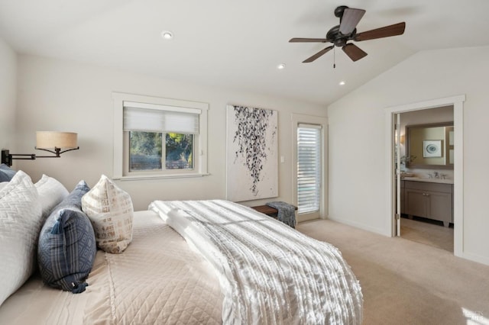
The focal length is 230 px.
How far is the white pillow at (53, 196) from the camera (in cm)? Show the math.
Edges: (68, 191), (43, 217)
True size: about 24.9 cm
Size in the image = sqrt((68 - 43)^2 + (217 - 191)^2) = 36 px
Depth = focal length * true size / size in the image = 230 * 24.9 / 36 = 159.1 cm
